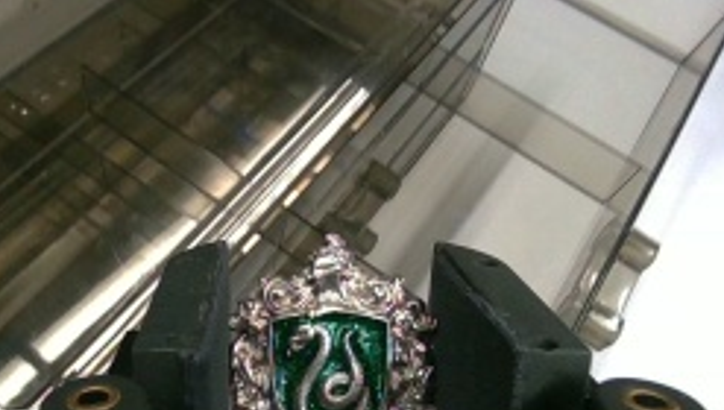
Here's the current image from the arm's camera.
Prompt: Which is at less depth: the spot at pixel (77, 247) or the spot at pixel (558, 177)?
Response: The spot at pixel (77, 247).

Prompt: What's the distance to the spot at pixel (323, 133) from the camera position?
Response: 14.9 cm.

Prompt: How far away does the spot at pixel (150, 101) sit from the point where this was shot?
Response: 26.4 cm.

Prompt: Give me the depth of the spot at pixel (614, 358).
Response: 25.1 cm.

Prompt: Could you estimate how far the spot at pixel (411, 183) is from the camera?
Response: 27.6 cm.

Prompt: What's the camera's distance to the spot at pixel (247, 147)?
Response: 26.4 cm.

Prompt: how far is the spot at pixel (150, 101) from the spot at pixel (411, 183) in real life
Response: 11.6 cm.

